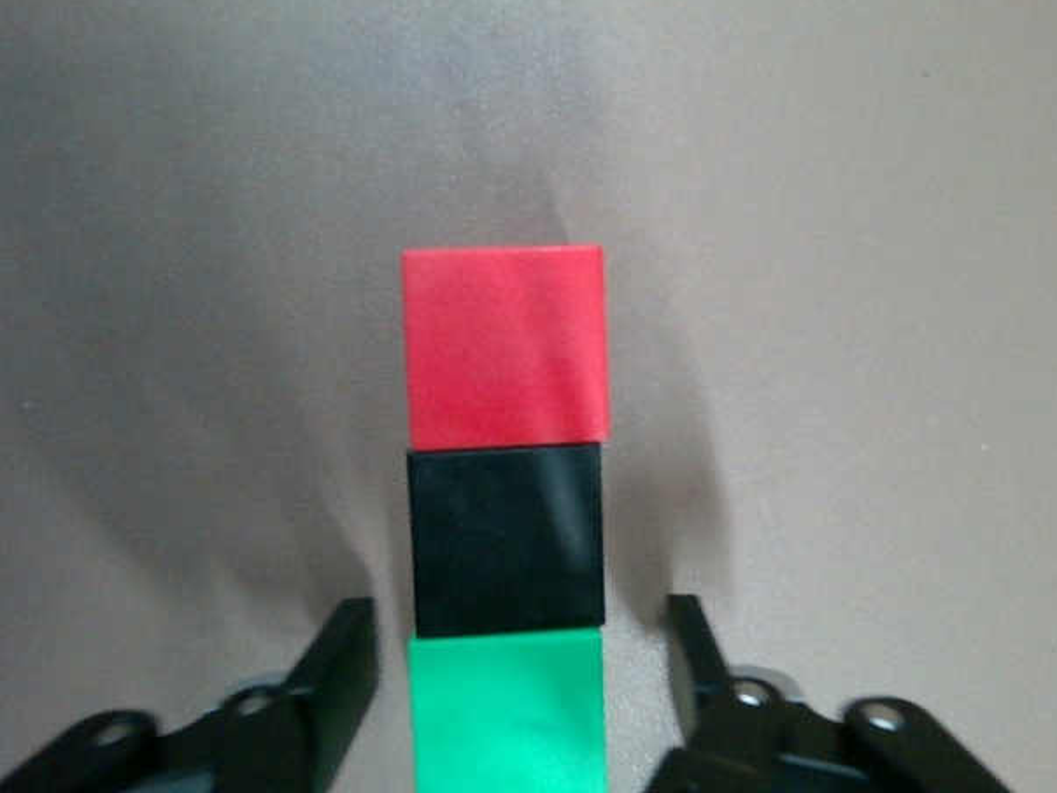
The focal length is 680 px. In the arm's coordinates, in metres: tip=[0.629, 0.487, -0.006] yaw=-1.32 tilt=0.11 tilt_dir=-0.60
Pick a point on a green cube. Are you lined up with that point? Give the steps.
Green cube: at (509, 706)
Going straight down, the gripper lands at: (520, 621)
Error right in the picture ~ -0.003 m
Error up in the picture ~ 0.004 m
Picture right, in the arm's axes = (cos(yaw), sin(yaw)) = (cos(-1.32), sin(-1.32)) = (0.248, -0.969)
Picture up, in the arm's axes = (-sin(yaw), cos(yaw)) = (0.969, 0.248)
Move = error right * picture right + error up * picture up = -0.003 * (0.248, -0.969) + 0.004 * (0.969, 0.248) = (0.003, 0.004) m
Goal = tip + move = (0.629, 0.487) + (0.003, 0.004) = (0.632, 0.491) m
Length of the move = sqrt(0.003**2 + 0.004**2) = 0.005 m
Lined up (within 0.02 m)? 0.005 < 0.02, so yes
